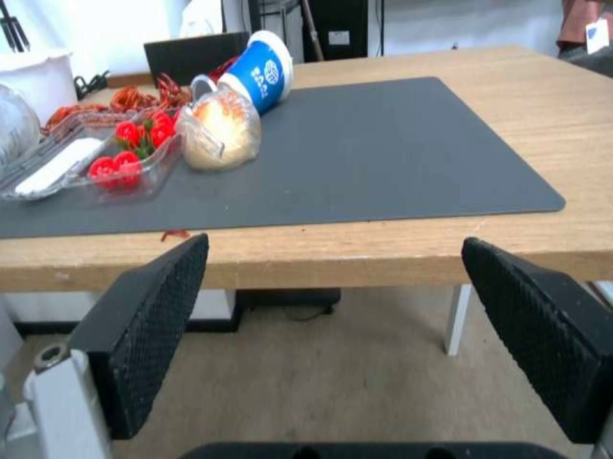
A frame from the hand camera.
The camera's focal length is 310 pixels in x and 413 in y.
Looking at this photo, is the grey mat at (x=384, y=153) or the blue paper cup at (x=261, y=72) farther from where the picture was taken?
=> blue paper cup
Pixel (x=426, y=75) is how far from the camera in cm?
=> 54.2
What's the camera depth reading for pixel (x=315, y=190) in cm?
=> 28.1
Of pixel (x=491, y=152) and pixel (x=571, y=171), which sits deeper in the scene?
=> pixel (x=491, y=152)
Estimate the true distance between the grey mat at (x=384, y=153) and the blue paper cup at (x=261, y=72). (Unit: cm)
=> 22.4
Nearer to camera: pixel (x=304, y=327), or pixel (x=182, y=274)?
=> pixel (x=182, y=274)
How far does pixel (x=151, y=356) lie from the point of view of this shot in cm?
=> 7.8
